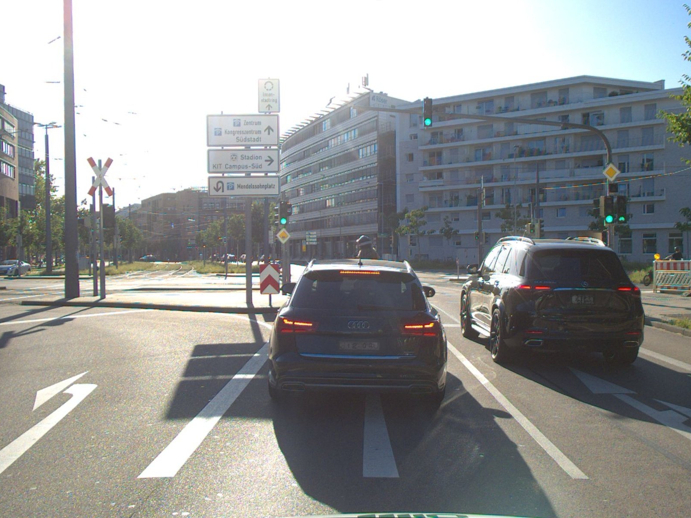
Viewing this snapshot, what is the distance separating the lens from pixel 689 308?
17076 mm

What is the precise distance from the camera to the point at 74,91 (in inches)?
976

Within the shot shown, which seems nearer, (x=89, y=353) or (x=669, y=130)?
(x=89, y=353)

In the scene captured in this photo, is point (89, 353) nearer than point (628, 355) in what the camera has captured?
No

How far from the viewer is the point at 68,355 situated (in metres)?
11.2

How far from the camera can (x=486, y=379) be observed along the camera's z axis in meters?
8.64

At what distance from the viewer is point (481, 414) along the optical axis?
6.85 m

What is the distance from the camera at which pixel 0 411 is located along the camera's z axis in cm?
740

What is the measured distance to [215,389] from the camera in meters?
8.03

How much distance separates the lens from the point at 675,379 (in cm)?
871

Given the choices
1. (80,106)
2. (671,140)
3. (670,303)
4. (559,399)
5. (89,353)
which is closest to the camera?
(559,399)

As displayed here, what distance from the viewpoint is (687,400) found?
750 cm

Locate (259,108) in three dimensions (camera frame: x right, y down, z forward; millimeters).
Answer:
(-2359, -3960, 19358)

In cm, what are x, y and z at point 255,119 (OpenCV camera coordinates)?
(-248, -368, 1935)

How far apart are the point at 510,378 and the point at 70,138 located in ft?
67.1

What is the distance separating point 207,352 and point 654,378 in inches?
258

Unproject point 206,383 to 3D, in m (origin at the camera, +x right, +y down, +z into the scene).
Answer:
(-1.64, 1.41, 8.31)

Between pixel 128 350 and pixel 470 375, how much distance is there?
5.85 meters

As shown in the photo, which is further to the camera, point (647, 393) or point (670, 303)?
point (670, 303)

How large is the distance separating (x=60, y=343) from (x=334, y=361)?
798 centimetres

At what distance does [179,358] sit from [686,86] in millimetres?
9649

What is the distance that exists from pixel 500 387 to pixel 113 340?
306 inches

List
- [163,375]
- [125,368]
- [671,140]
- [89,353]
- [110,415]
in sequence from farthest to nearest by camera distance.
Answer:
[671,140]
[89,353]
[125,368]
[163,375]
[110,415]
